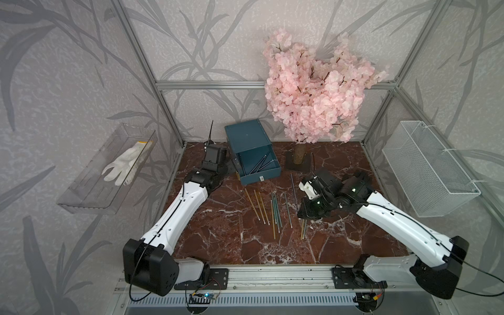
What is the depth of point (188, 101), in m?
1.048
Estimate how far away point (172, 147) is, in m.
1.185
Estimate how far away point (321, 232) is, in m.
0.869
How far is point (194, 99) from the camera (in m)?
1.045
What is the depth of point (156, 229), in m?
0.433
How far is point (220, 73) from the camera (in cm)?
93.5
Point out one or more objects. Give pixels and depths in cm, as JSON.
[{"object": "green pencil beside yellow", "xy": [304, 234], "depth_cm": 86.3}, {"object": "teal top drawer", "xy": [261, 164], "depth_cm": 91.3}, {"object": "pink blossom artificial tree", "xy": [312, 99], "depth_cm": 63.5}, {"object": "teal drawer cabinet", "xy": [256, 157], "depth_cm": 93.2}, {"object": "green pencil bundle", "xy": [276, 208], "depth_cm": 93.7}, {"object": "white glove", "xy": [125, 167], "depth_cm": 68.5}]
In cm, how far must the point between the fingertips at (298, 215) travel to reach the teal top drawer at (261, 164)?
30.7
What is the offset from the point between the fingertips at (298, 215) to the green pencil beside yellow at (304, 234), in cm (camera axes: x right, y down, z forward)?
5.3, 12.8, 15.4
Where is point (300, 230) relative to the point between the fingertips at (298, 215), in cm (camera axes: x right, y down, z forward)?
3.8, 11.7, 16.3
